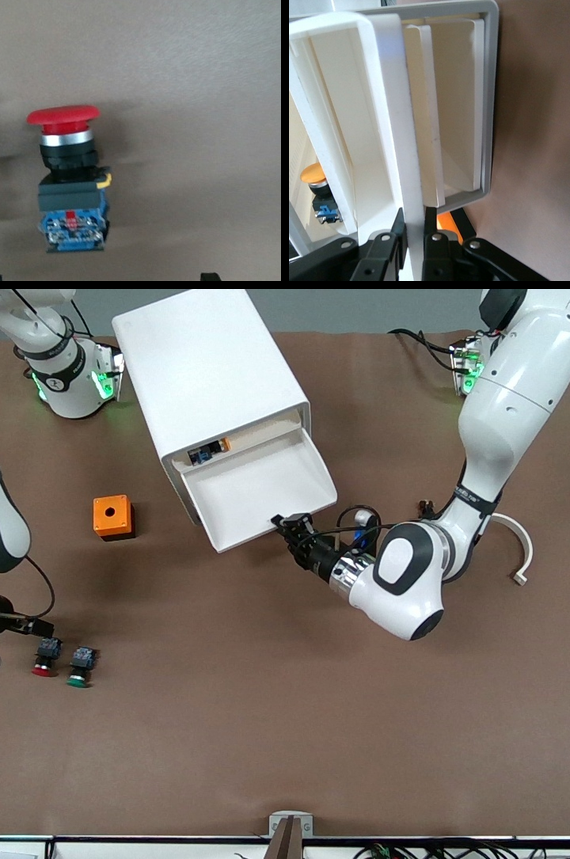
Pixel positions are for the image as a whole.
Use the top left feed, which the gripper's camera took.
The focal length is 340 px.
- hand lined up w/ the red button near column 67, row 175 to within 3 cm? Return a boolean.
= false
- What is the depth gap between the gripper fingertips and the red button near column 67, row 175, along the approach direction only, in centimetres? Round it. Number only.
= 3
